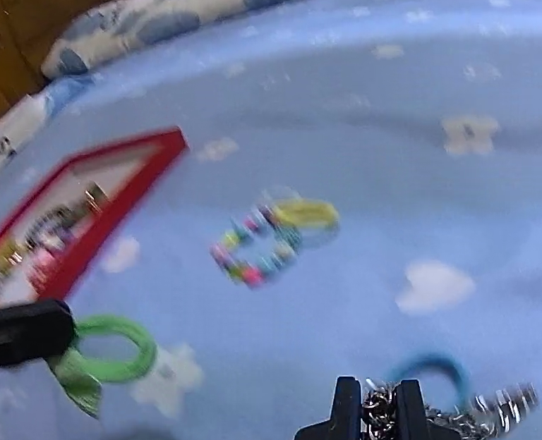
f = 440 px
(1) I want to know how far the spot at x=40, y=152 is from the spot at x=227, y=86. (Unit: m) Leave out the unit.
Solution: 0.475
(2) How far apart are the spot at x=149, y=292 and the spot at x=434, y=132 in real space, point to point in m? Leave out the unit.
Solution: 0.238
(3) How far is the spot at x=257, y=56 from me, looking through this camera in m? Leave out the unit.
Solution: 0.663
(4) Pick the farther one: the spot at x=227, y=86 or the spot at x=149, y=292.
Solution: spot at x=227, y=86
(5) Depth to the spot at x=40, y=152, please. (Unit: m) Leave out the unit.
Solution: 0.812
